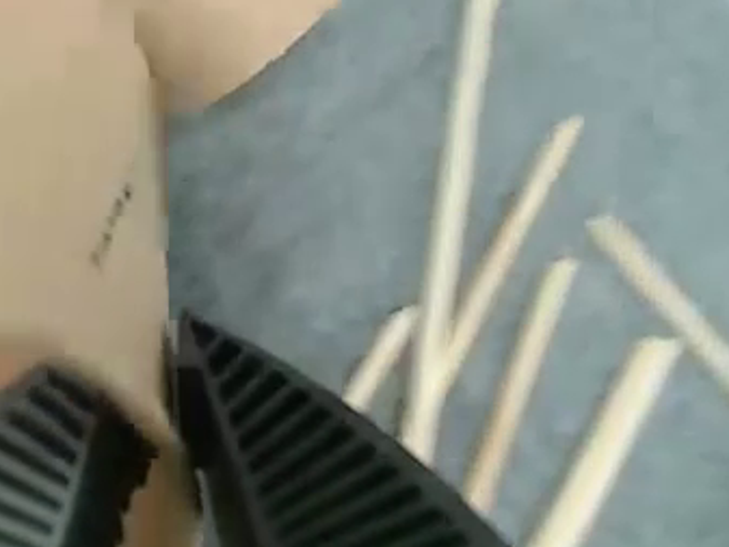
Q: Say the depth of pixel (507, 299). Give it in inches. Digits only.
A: 9.0
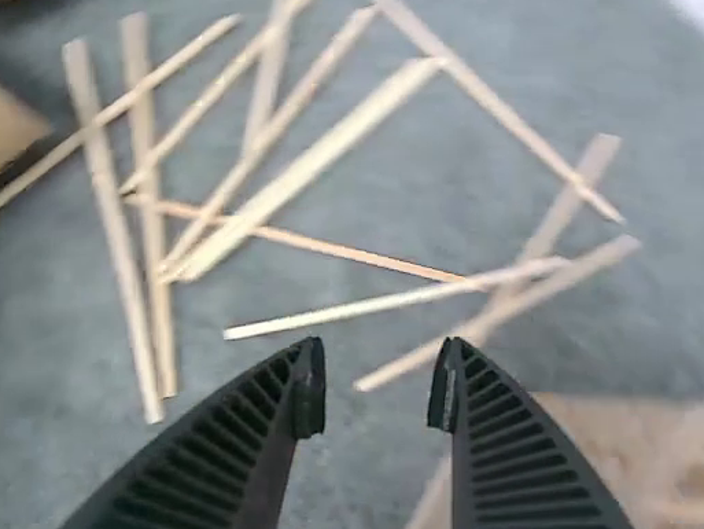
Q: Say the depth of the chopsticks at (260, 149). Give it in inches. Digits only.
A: 13.8
